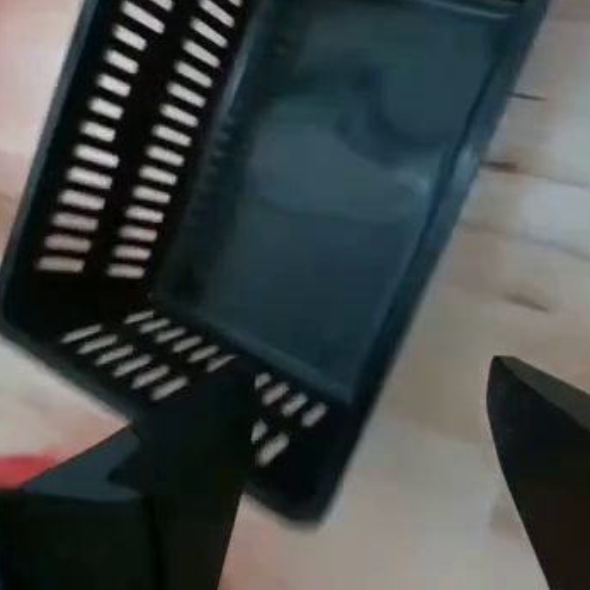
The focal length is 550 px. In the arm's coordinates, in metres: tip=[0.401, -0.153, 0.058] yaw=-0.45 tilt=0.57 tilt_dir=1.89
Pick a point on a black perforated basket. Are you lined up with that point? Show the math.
Black perforated basket: pixel (274, 233)
Where the gripper would land: (442, 355)
Error right in the image ≈ -0.056 m
Error up in the image ≈ 0.040 m
Image right, in the arm's axes = (cos(yaw), sin(yaw)) = (cos(-0.45), sin(-0.45)) = (0.900, -0.435)
Image up, in the arm's axes = (-sin(yaw), cos(yaw)) = (0.435, 0.900)
Move = error right · image right + error up · image up = -0.056 · (0.900, -0.435) + 0.040 · (0.435, 0.900) = (-0.033, 0.060) m
Goal = tip + move = (0.401, -0.153) + (-0.033, 0.060) = (0.368, -0.093) m
Distance to move = √((-0.033)² + 0.060²) = 0.068 m
Lined up (within 0.02 m)? 0.068 ≥ 0.02, so no
